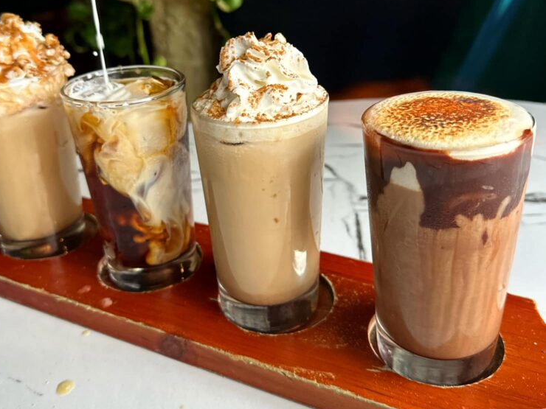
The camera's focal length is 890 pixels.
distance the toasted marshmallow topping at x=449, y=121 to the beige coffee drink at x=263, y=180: 9 cm.
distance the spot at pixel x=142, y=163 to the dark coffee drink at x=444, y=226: 17 cm.
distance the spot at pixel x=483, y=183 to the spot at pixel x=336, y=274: 15 cm.
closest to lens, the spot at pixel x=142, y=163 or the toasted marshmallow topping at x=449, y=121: The toasted marshmallow topping at x=449, y=121.
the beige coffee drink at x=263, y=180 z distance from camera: 41 cm.
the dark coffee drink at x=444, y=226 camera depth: 37 cm.
